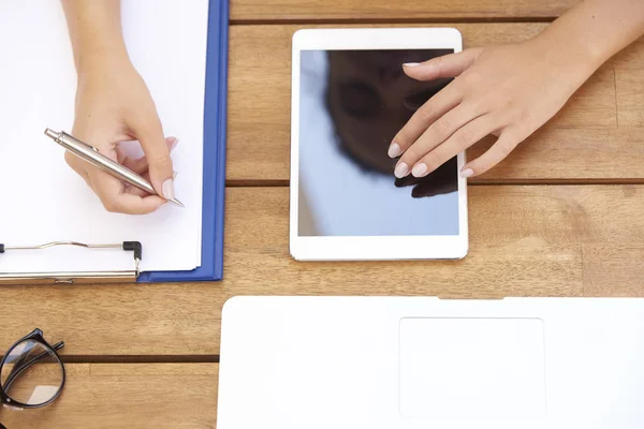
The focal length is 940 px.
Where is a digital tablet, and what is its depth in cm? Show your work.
Position in the image: (359, 146)
Edge pixels: (352, 30), (382, 257)
Apparent span = √((382 − 352)² + (257 − 30)²) = 229 px
Real span ≈ 20.1 cm
Depth = focal length × real span / apparent span = 940 × 20.1 / 229 = 82.5 cm
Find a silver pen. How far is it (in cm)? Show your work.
Position in the image: (103, 162)
Edge pixels: (45, 130), (184, 206)
Apparent span = √((184 − 45)² + (206 − 130)²) = 158 px
Real span ≈ 12.9 cm
Depth = focal length × real span / apparent span = 940 × 12.9 / 158 = 76.7 cm
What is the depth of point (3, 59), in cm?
85.9
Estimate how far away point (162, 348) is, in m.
0.81
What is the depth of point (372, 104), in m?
0.83
